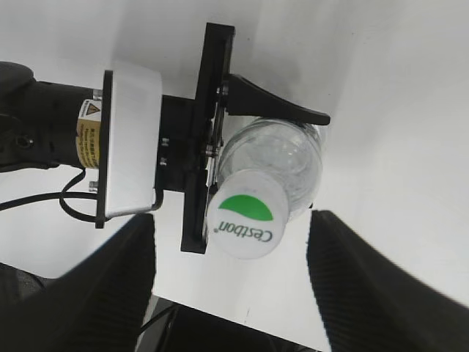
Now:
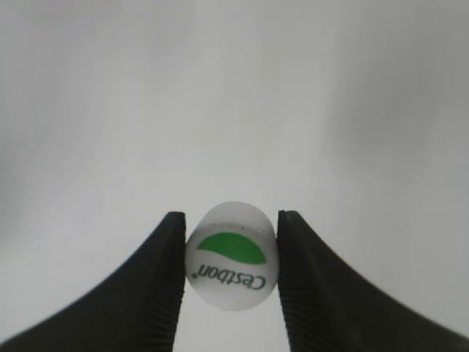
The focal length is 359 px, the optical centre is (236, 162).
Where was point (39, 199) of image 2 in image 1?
[449, 132]
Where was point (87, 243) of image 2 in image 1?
out of view
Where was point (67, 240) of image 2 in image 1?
[460, 167]
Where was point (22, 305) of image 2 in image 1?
[399, 210]
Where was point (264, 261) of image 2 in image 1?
moved
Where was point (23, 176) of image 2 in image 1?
[443, 112]
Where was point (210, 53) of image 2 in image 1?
out of view
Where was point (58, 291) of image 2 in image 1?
[434, 205]
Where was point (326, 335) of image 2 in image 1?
on the gripper
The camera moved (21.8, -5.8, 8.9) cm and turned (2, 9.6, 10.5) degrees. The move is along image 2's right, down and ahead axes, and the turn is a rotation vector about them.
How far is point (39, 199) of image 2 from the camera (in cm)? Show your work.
Match in image 1: (449, 132)
Lens distortion: small
Corrected for the turn = (449, 132) rotated by (-2, -9.6, -10.5) degrees = (367, 116)
Parallax in x = 367 - 39 = 328 px
Pixels from centre = 367 - 236 = 131 px
Depth = (focal length * move right - pixels from centre * move ahead) / parallax = (359 * 21.8 - 131 * 8.9) / 328 = (7826.2 - 1165.9) / 328 = 6660.3 / 328 = 20.3 cm
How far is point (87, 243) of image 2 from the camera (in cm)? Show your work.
Match in image 1: out of view, so can't triangulate
Estimated depth: about 21.1 cm
